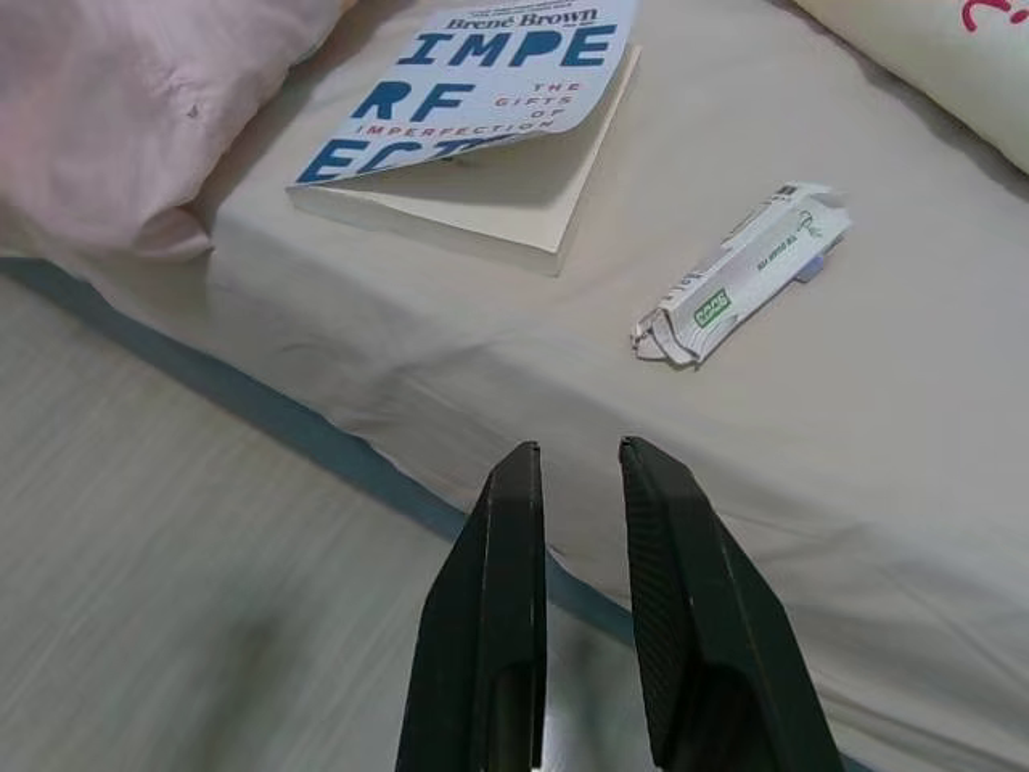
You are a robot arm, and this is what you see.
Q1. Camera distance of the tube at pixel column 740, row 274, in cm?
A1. 29.6

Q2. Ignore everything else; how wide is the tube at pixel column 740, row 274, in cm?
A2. 3.3

